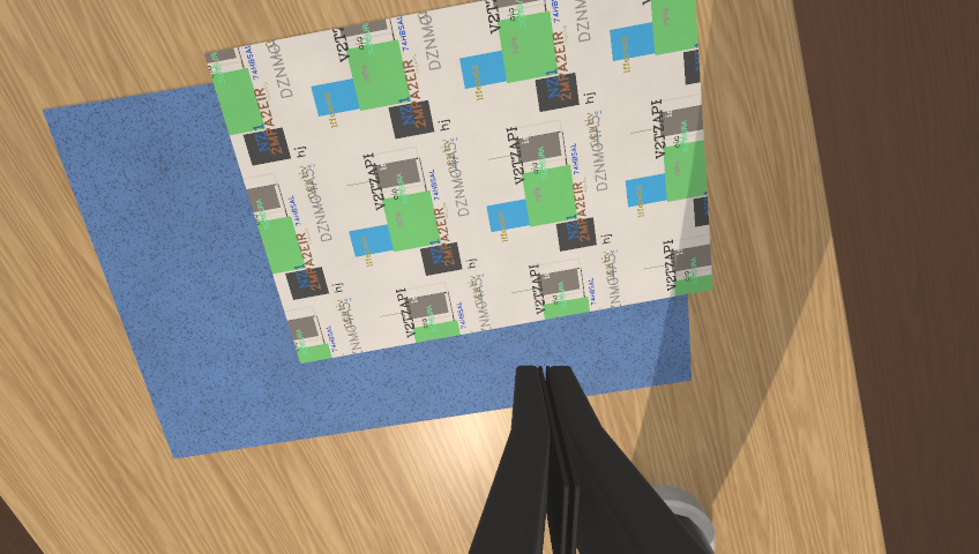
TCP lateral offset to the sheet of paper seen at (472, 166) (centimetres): left by 2
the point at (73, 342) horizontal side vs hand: left
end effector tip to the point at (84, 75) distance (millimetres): 379
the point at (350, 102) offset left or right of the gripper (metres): left by 0.09
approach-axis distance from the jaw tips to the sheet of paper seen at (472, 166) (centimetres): 28
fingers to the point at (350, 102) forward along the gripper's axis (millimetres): 276
